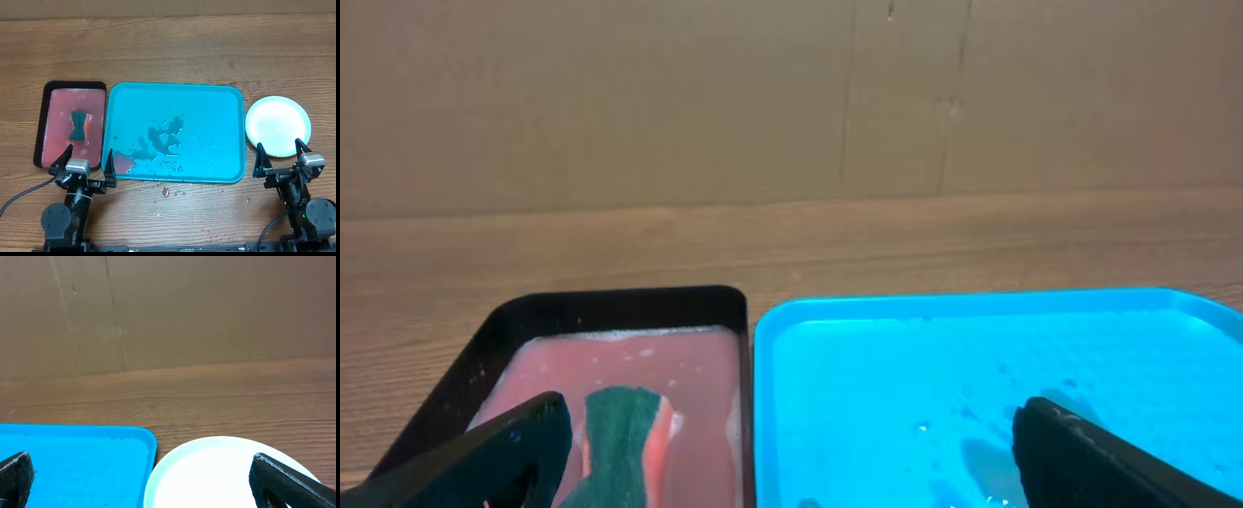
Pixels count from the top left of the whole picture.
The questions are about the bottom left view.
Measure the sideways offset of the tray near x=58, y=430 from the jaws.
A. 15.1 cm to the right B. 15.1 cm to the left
B. 15.1 cm to the left
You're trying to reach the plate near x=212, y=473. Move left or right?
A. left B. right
B. right
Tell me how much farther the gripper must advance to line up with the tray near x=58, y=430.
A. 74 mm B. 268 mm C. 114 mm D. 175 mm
B. 268 mm
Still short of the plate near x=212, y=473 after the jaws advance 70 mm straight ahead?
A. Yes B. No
A. Yes
